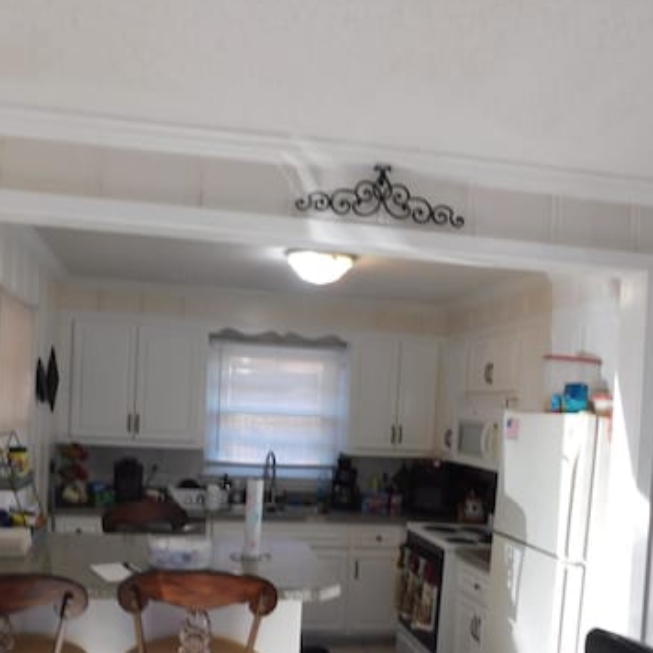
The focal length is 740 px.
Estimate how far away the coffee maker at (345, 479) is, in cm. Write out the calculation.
Opposite edges: (347, 454), (344, 510)
Real size ≈ 39.0 cm
Apparent size = sqrt((347 - 344)^2 + (510 - 454)^2) = 56 px
Distance = focal length * real size / apparent size = 740 * 39.0 / 56 = 515.4 cm
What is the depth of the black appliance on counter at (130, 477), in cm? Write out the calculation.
Opposite edges: (127, 456), (127, 502)
Real size ≈ 29.0 cm
Apparent size = 502 - 456 = 46 px
Distance = focal length * real size / apparent size = 740 * 29.0 / 46 = 466.5 cm
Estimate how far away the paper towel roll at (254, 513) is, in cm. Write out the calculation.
Opposite edges: (256, 477), (251, 559)
Real size ≈ 30.4 cm
Apparent size = sqrt((256 - 251)^2 + (559 - 477)^2) = 82 px
Distance = focal length * real size / apparent size = 740 * 30.4 / 82 = 274.3 cm
